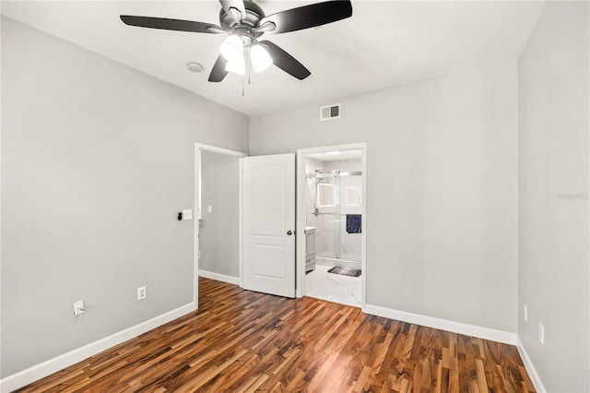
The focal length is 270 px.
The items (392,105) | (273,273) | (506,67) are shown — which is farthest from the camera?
(273,273)

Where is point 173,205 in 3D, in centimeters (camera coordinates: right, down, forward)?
(-141, 10, 318)

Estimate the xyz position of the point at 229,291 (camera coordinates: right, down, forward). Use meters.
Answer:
(-0.99, 1.43, 4.07)

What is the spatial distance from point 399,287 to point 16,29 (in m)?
4.17

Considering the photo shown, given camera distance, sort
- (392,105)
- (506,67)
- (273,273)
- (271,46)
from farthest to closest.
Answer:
(273,273)
(392,105)
(506,67)
(271,46)

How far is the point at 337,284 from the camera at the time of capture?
14.8ft

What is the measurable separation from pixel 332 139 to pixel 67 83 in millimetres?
2784

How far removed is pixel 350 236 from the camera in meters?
6.15

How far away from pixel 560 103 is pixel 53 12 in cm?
342

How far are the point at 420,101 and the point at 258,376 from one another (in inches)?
124

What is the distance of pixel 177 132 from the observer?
3229 millimetres

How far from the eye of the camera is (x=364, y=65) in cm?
272

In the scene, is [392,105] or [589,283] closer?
[589,283]

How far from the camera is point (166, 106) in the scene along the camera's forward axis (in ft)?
10.2

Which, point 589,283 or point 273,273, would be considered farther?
point 273,273

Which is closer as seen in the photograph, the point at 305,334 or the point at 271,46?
the point at 271,46

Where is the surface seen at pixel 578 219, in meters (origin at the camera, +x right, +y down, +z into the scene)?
(1.44, 0.11, 1.38)

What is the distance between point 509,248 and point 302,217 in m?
2.35

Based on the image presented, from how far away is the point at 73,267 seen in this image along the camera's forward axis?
2.33m

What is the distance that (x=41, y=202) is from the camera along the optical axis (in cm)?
214

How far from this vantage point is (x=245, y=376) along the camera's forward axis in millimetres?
2139

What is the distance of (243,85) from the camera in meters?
3.20

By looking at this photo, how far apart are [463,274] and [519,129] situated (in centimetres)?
150
